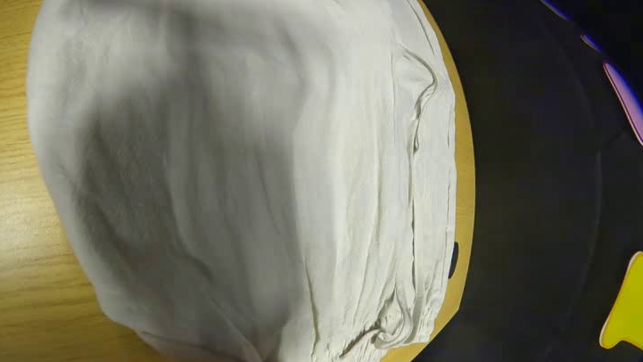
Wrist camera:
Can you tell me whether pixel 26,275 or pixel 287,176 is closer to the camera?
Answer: Pixel 26,275.
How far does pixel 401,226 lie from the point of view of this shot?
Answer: 20.0 cm.
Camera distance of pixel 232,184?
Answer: 10.8 cm.
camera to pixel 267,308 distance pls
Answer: 11.4 cm.
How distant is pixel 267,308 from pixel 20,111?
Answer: 13.9 cm.
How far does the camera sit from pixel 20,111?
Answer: 5.6 cm.
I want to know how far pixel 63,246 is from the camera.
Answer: 6.6 cm.
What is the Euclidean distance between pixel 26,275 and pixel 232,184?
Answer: 9.0 cm.
